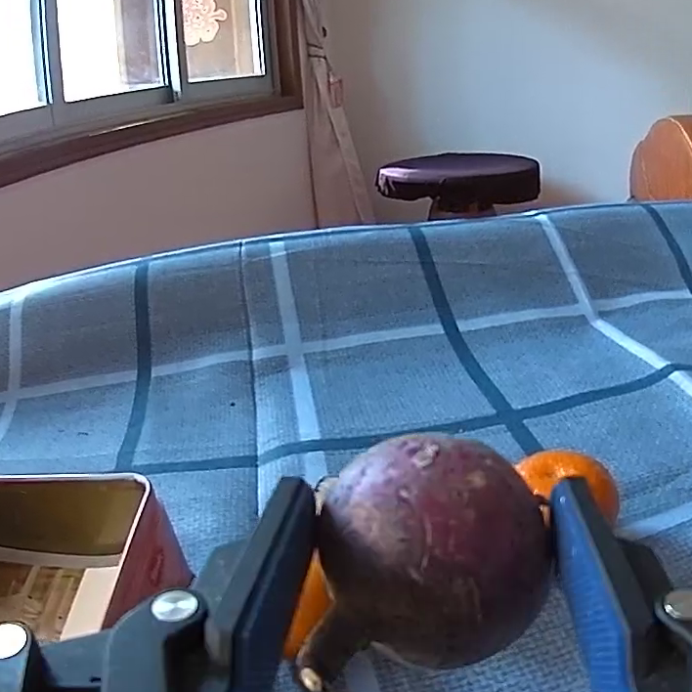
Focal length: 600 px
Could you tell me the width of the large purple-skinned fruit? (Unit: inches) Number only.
2
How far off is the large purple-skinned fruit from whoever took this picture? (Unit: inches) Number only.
4
